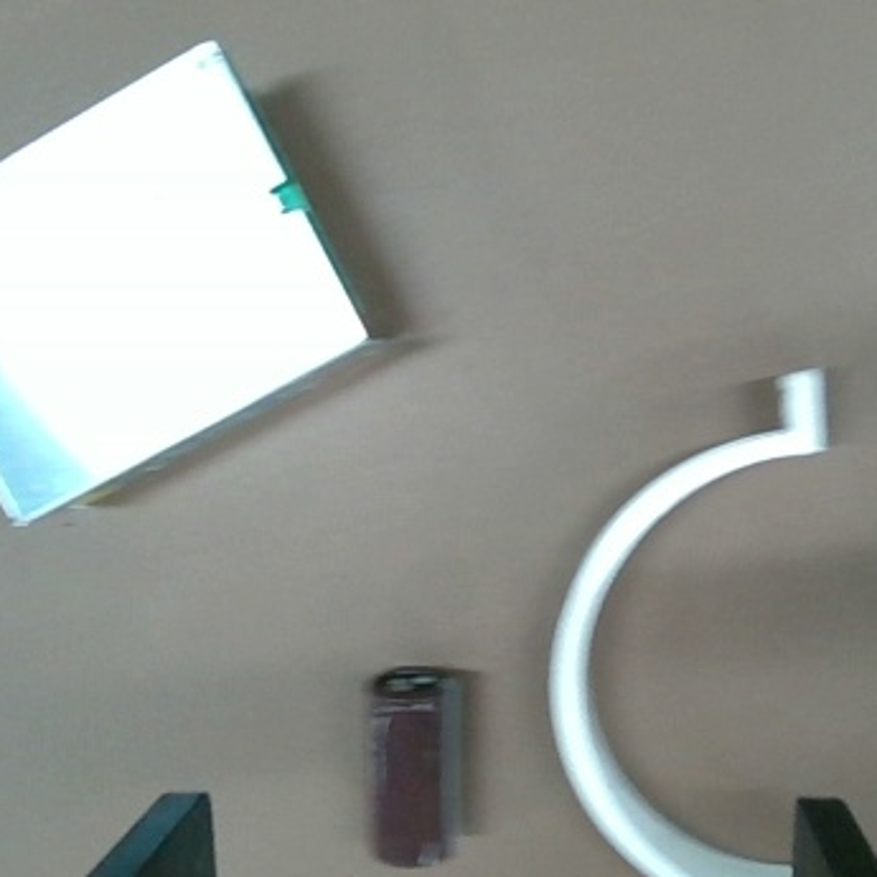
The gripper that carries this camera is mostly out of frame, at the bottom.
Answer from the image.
Which of the dark brown capacitor at (x=420, y=766) and the silver plate at (x=125, y=306) sits nearer to my fingertips?
The dark brown capacitor
